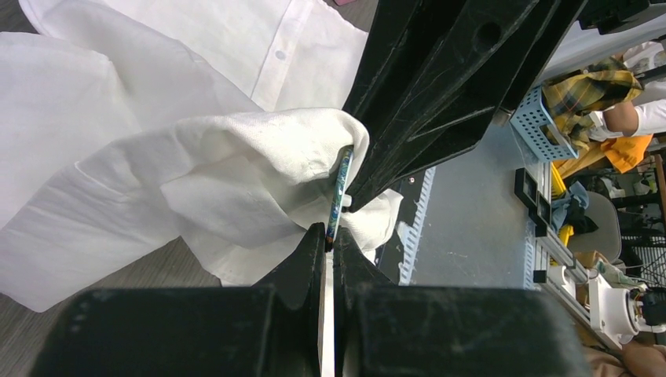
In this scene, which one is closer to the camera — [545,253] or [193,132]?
[193,132]

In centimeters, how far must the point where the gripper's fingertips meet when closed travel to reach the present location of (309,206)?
1.3

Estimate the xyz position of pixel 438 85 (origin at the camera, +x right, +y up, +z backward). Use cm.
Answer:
(3.9, 3.9, -12.5)

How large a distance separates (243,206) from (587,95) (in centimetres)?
90.6

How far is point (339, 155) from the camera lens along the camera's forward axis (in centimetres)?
13.6

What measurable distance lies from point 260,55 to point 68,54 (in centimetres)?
19.9

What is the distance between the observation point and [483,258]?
0.630 m

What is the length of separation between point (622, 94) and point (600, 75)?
6.7 cm

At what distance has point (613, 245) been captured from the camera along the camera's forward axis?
52.71 inches

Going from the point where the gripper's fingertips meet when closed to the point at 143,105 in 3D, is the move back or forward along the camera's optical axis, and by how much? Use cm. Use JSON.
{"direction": "forward", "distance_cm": 14.0}

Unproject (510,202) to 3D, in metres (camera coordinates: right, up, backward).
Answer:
(0.395, -0.028, -0.750)

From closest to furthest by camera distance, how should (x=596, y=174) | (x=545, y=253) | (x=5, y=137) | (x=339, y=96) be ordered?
(x=5, y=137) < (x=339, y=96) < (x=545, y=253) < (x=596, y=174)

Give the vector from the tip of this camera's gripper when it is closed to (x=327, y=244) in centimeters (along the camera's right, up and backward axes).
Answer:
(0.1, -0.3, 1.6)

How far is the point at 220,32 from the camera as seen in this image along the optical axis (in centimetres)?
37.7

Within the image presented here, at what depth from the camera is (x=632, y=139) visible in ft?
5.055

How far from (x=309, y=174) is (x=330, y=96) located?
14.00 inches

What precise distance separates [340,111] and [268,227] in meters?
0.057

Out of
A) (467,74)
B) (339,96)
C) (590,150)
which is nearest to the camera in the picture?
(467,74)

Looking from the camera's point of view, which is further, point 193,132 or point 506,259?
point 506,259

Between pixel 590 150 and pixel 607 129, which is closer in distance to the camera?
pixel 607 129

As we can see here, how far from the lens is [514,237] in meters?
0.725

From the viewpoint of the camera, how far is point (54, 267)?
199 millimetres

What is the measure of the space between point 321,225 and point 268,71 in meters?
0.317

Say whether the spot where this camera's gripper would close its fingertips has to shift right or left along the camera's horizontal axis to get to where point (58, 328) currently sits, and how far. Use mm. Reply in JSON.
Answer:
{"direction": "left", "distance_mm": 23}

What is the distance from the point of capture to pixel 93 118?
0.269 m

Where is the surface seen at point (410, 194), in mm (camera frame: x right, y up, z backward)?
(121, -8, -531)

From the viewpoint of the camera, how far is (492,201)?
2.281 feet
